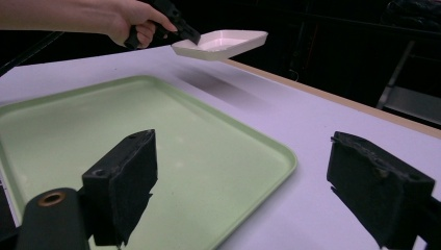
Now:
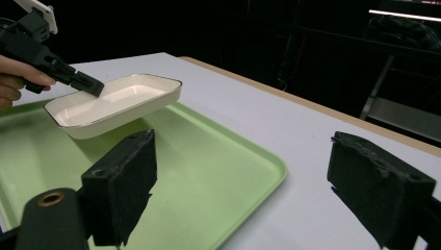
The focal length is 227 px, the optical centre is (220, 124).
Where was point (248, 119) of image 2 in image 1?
[257, 109]
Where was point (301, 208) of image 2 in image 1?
[311, 200]
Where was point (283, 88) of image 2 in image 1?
[295, 78]
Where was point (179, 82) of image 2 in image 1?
moved
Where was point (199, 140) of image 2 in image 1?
[206, 131]
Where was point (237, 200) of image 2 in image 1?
[245, 191]
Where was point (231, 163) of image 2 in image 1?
[239, 154]
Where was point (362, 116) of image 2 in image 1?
[379, 105]
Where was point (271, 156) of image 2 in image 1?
[281, 147]
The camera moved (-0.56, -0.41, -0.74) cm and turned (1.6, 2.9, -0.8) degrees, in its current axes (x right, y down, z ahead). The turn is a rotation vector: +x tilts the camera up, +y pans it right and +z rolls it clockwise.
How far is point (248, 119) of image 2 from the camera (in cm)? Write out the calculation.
Same point in image 1: (257, 109)
Lens distortion: small
Corrected for the turn = (257, 109) rotated by (-1.6, -2.9, 0.8) degrees = (245, 116)
Disparity in x = 245 - 248 = -3 px, too small to triangulate
Depth by eye ~ 42.8 cm
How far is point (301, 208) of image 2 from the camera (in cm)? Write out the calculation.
Same point in image 1: (311, 200)
Lens distortion: small
Corrected for the turn = (311, 200) rotated by (-1.6, -2.9, 0.8) degrees = (298, 207)
Disparity in x = 298 - 301 = -3 px, too small to triangulate
Depth by eye ~ 25.5 cm
